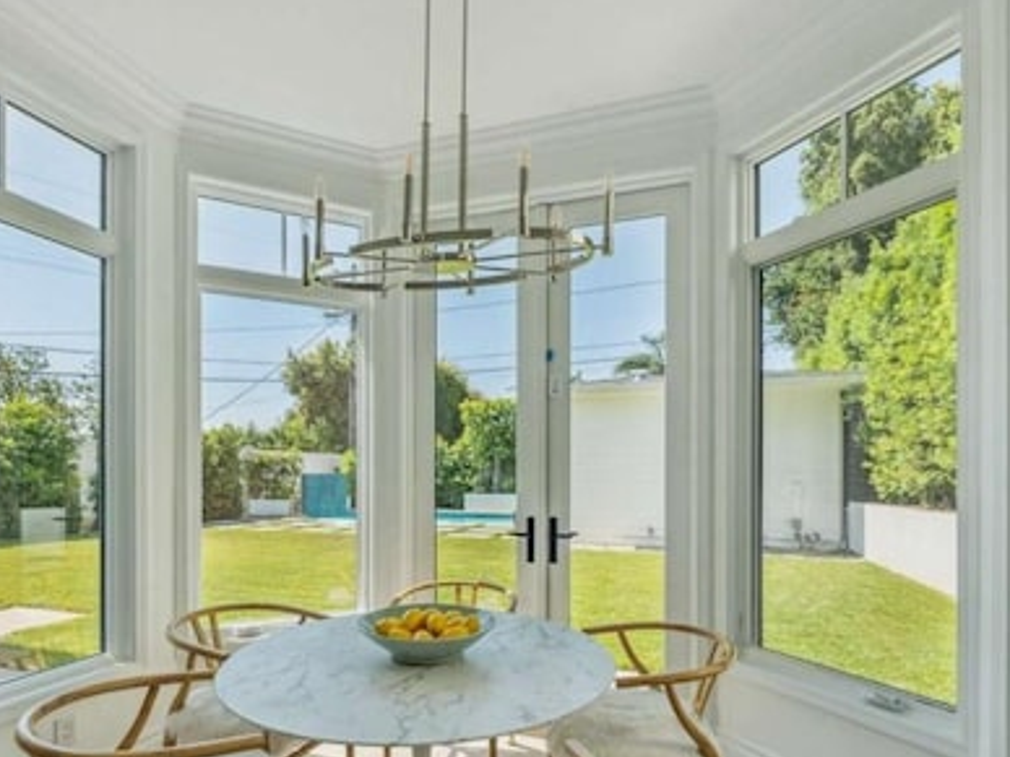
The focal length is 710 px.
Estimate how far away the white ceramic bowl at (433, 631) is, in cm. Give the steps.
Edge pixels: (364, 630), (487, 630)
Actual size ≈ 32.7 cm
Size in pixels = 487 − 364 = 123 px
Depth = focal length × actual size / size in pixels = 710 × 32.7 / 123 = 188.8 cm
